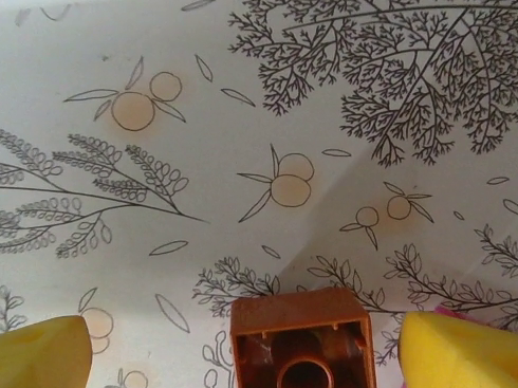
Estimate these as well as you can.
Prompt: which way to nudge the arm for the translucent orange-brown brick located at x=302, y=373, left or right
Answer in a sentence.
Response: To grasp the translucent orange-brown brick located at x=302, y=373, the jaws have to slide right.

